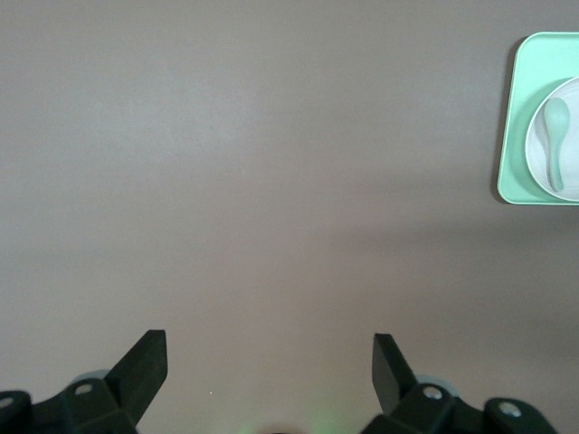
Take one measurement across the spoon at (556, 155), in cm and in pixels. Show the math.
Physical size ≈ 14.9 cm
Edges: (556, 98), (556, 191)
Size in the image = 191 - 98 = 93 px
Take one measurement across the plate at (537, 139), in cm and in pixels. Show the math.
Physical size ≈ 16.6 cm
Edges: (552, 91), (552, 194)
Size in the image = 194 - 91 = 103 px
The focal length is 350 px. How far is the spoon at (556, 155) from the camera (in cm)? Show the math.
Depth = focal length * physical size / size in the image = 350 * 14.9 / 93 = 56.1 cm
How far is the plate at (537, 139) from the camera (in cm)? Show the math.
Depth = focal length * physical size / size in the image = 350 * 16.6 / 103 = 56.4 cm
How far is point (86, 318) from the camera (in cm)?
65.2
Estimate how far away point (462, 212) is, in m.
0.60
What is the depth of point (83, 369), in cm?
67.5
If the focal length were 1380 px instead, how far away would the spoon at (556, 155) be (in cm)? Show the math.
Depth = focal length * physical size / size in the image = 1380 * 14.9 / 93 = 221.1 cm
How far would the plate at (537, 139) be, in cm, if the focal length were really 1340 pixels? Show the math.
Depth = focal length * physical size / size in the image = 1340 * 16.6 / 103 = 216.0 cm
